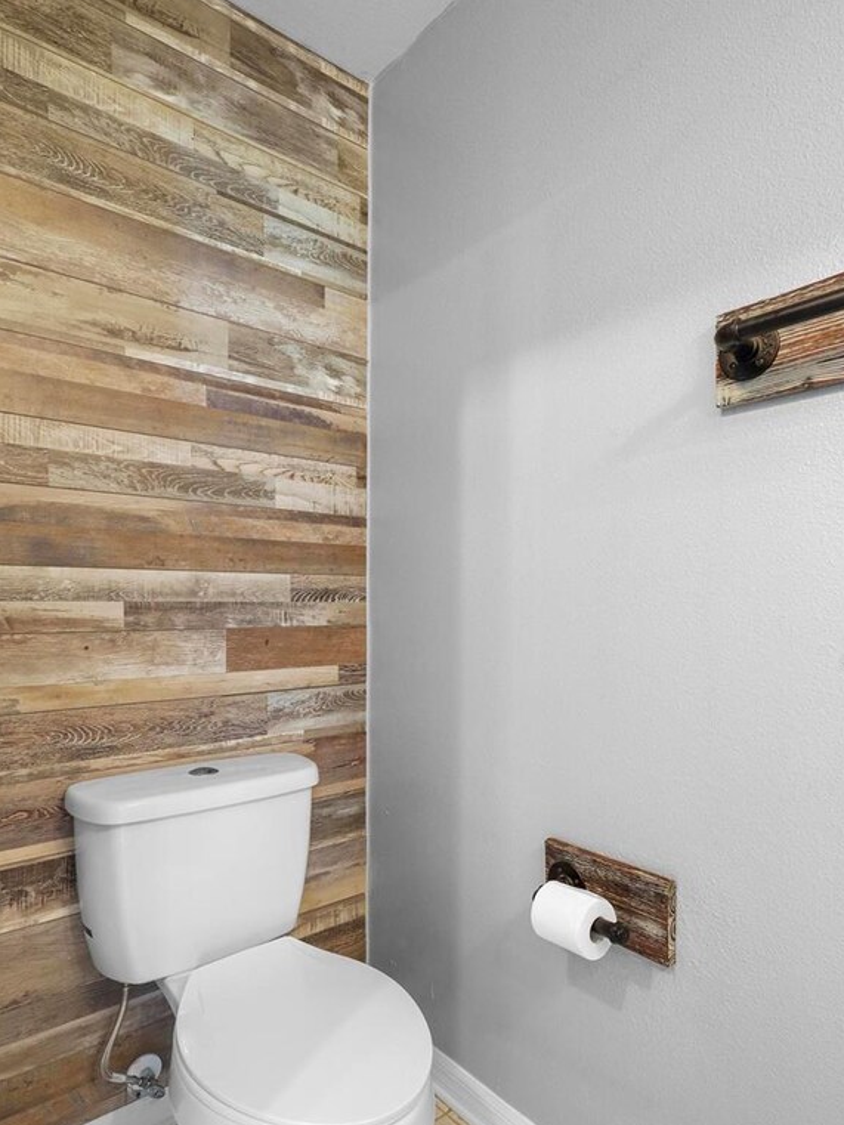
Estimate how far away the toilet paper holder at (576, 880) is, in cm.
129.8
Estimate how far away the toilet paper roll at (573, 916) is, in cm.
128.2
